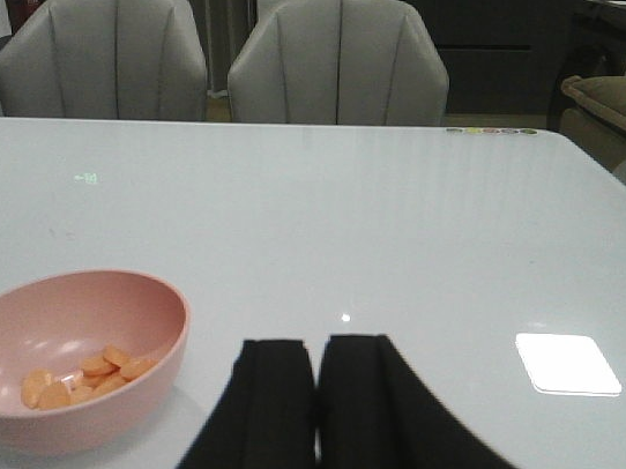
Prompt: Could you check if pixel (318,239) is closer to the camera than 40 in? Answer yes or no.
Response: yes

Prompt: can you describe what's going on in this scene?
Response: a white table fills most of the view, with a pink bowl of small orange pieces at the left and a flat white square on the right. dark gripper fingers poke in from the bottom, and grey padded chairs sit behind the table.

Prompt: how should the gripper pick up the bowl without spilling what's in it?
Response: grip the rim gently, keep it level

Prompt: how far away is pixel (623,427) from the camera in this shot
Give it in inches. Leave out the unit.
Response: 13.9

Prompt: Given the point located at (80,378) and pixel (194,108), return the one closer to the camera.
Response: point located at (80,378)

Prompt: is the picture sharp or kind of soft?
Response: a bit soft, not very crisp

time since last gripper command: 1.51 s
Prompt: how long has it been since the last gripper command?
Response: 1.51 s

